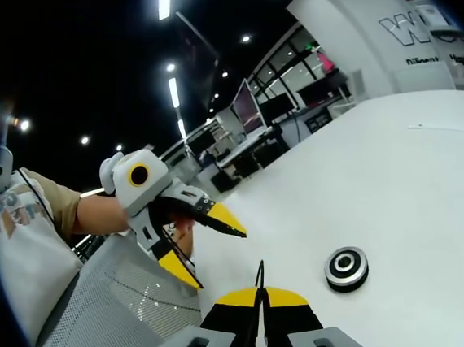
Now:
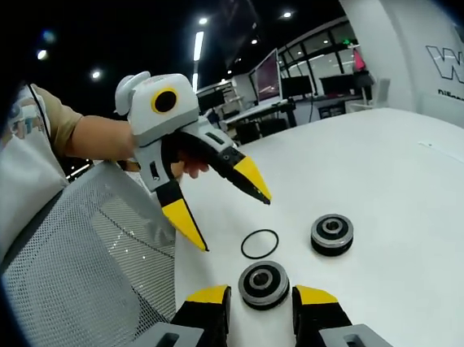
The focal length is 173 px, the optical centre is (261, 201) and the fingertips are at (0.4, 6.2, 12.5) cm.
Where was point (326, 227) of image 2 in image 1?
[338, 265]
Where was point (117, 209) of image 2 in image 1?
[136, 277]
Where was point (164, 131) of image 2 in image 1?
[146, 199]
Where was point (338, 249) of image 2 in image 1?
[355, 283]
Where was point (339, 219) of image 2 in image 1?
[349, 252]
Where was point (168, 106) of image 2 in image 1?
[142, 179]
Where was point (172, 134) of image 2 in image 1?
[155, 200]
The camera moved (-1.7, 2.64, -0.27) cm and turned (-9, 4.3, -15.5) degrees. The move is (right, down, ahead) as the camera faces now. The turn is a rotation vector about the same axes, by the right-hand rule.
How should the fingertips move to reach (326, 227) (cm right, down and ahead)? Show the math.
Same point in image 1: (338, 265)
Lens distortion: too large to triangulate
Depth ~ 15.4 cm
Right of the camera ~ 6.1 cm
Down from the camera ~ 2.4 cm
Offset = (right, down, depth) - fingertips = (6.1, 2.4, 15.4) - (0.4, 6.2, 12.5) = (5.7, -3.8, 2.9) cm
Is that point where the fingertips would close? no
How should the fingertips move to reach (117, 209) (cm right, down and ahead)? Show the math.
Same point in image 1: (136, 277)
Lens distortion: too large to triangulate
Depth ~ 19.7 cm
Right of the camera ~ -22.2 cm
Down from the camera ~ 1.2 cm
Offset = (right, down, depth) - fingertips = (-22.2, 1.2, 19.7) - (0.4, 6.2, 12.5) = (-22.6, -5.0, 7.2) cm
Is that point where the fingertips would close? no
